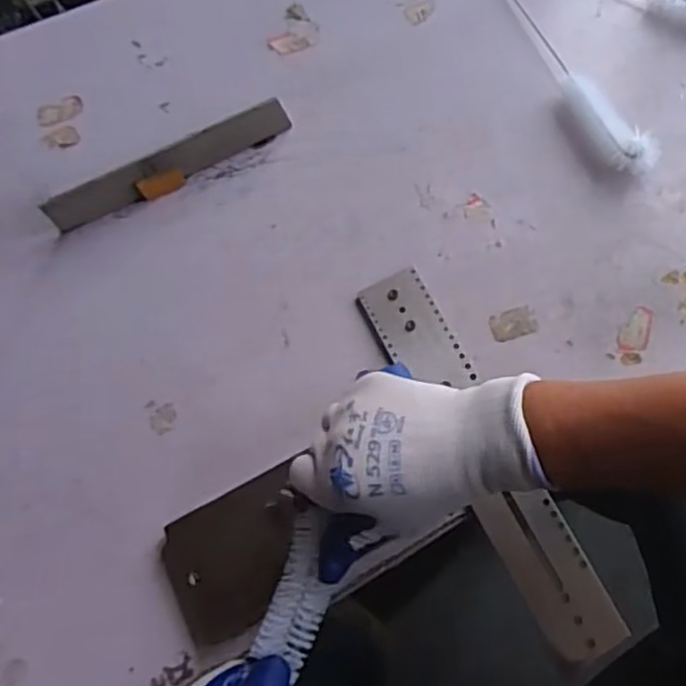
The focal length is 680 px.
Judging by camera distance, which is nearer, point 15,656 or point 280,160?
point 15,656

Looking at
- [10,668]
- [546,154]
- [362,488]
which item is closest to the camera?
[362,488]

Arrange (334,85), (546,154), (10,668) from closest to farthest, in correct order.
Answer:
(10,668), (546,154), (334,85)

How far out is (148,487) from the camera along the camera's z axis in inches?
20.65

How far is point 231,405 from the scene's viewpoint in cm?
53.5

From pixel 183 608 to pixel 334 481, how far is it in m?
0.16

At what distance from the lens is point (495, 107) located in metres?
0.58

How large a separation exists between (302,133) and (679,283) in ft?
1.14

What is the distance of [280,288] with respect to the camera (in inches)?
22.06

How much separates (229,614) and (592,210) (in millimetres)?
390

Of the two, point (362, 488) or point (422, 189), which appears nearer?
point (362, 488)

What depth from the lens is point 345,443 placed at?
1.318 ft

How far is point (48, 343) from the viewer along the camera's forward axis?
579mm

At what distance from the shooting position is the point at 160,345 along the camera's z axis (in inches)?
21.96

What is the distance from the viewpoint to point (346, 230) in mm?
568

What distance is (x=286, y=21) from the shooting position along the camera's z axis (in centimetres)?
65.9

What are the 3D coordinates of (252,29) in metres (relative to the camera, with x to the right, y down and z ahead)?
(-0.083, -0.304, 0.664)

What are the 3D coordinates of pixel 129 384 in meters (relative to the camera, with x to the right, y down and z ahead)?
(-0.147, 0.025, 0.554)

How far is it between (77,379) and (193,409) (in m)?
0.09

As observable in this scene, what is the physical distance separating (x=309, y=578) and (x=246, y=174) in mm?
333

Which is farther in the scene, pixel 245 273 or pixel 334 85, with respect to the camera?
pixel 334 85

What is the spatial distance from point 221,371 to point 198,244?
0.368 ft

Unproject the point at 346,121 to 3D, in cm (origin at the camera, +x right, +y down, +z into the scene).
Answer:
(0.5, -20.1, 61.0)
